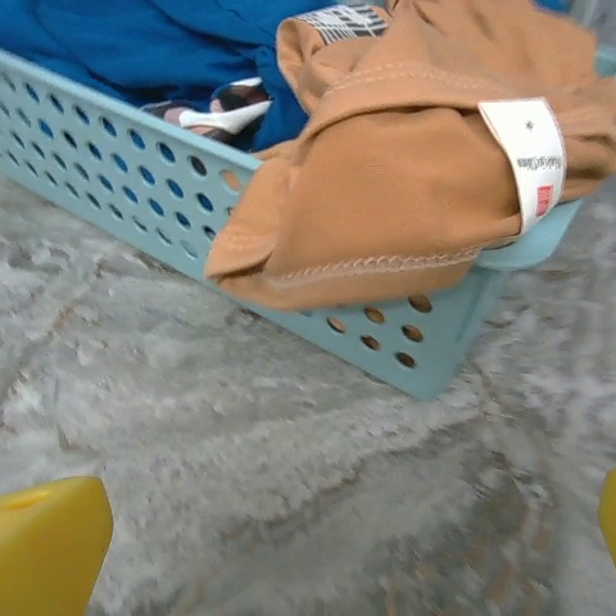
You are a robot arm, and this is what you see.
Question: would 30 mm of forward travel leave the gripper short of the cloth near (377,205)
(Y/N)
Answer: Y.

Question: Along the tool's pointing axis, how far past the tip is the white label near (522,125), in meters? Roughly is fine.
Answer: 0.07 m.

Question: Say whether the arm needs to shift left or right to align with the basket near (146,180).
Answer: Left.

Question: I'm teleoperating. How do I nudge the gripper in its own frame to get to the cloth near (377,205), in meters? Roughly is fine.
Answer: 0.01 m to the right, 0.04 m up and 0.05 m forward.

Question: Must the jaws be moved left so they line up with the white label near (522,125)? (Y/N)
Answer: N.

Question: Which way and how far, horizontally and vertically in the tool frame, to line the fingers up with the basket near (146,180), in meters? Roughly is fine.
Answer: 0.08 m to the left and 0.03 m up.

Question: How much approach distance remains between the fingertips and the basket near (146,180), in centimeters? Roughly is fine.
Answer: 13 cm.

